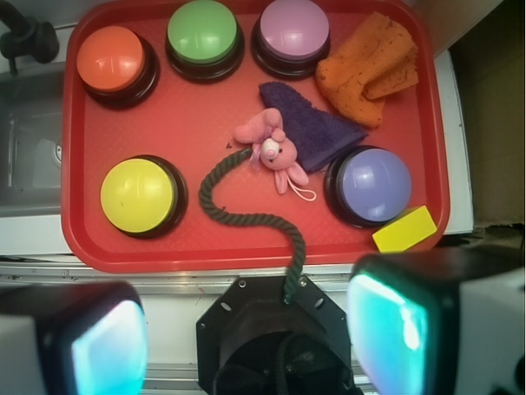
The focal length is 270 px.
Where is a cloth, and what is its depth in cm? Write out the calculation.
Pixel: (367, 67)
Edges: (335, 108), (409, 33)
Apparent span = sqrt((409 - 335)^2 + (108 - 33)^2) = 105 px
Actual span: about 9.6 cm
Distance = focal length * actual span / apparent span = 270 * 9.6 / 105 = 24.7 cm
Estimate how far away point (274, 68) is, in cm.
28.8
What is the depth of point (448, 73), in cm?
30.8
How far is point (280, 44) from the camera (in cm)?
26.8
